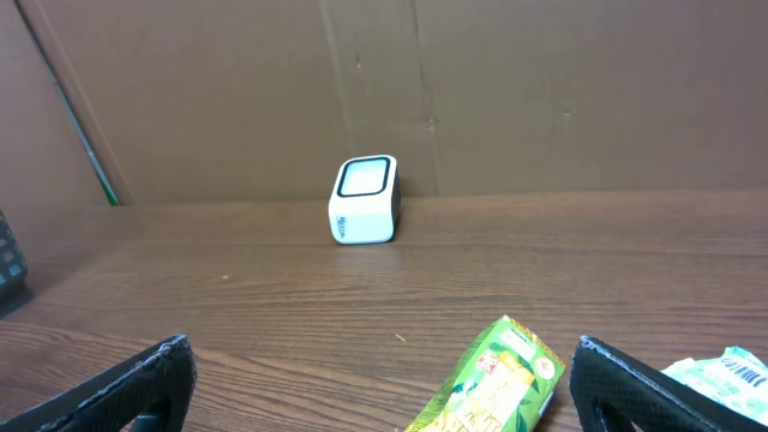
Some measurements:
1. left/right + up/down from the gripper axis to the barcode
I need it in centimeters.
23.1 cm right, 12.3 cm down
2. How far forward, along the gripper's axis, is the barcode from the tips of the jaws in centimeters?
approx. 11.4 cm
